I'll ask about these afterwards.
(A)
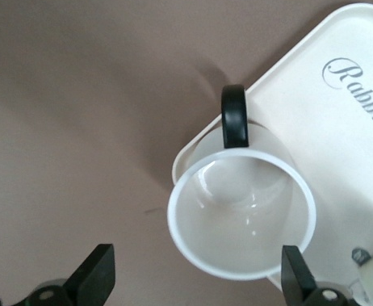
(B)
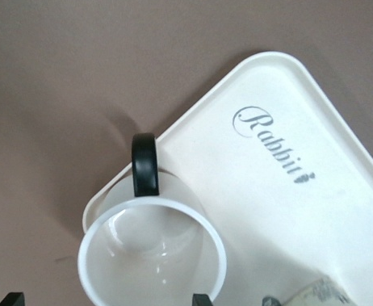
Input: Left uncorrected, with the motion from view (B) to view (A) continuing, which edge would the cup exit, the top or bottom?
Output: top
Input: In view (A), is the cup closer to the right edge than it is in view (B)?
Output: yes
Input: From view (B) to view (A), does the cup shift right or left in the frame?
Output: right
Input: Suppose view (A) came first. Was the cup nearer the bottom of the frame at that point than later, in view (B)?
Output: no
